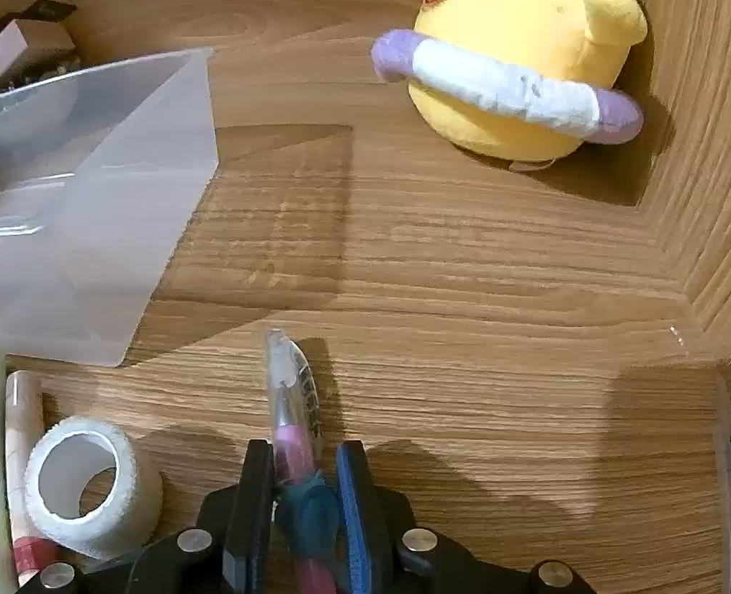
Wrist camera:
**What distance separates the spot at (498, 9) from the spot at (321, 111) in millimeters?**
166 millimetres.

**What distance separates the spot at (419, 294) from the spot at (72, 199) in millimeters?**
132 millimetres.

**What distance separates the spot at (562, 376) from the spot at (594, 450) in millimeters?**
32 millimetres.

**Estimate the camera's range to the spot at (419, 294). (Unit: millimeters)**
181 millimetres.

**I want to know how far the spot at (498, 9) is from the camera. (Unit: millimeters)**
177 millimetres.

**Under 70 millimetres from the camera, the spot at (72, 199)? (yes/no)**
No.

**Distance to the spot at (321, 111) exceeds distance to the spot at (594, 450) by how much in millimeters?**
178 millimetres.

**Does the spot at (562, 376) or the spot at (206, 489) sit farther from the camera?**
The spot at (562, 376).

